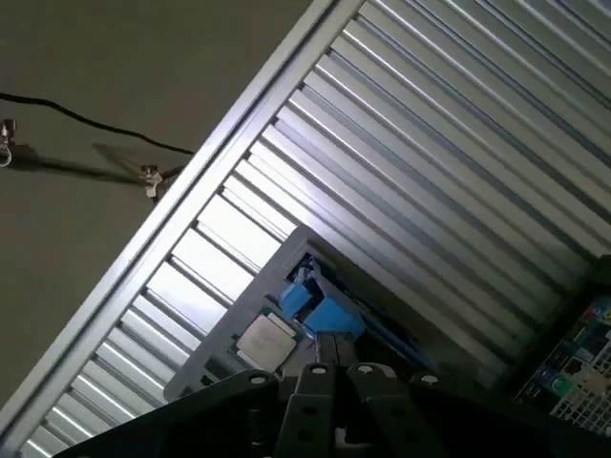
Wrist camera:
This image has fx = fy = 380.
Query: Could you estimate how far the surface at (108, 316) is from the camera in inches? Just the number.
Result: 13.7
Query: Find the depth of the surface at (421, 68). Use inches. Just the number.
Result: 13.4
Query: Determine whether the surface at (378, 381) or the surface at (250, 293) is closer to the camera.
Result: surface at (378, 381)
Query: Which sits in front relative to the camera, the surface at (572, 278) or the surface at (122, 191)?
Result: surface at (572, 278)
Query: Along the viewing direction, how far away is the surface at (268, 70) in inches? Just the number.
Result: 13.3
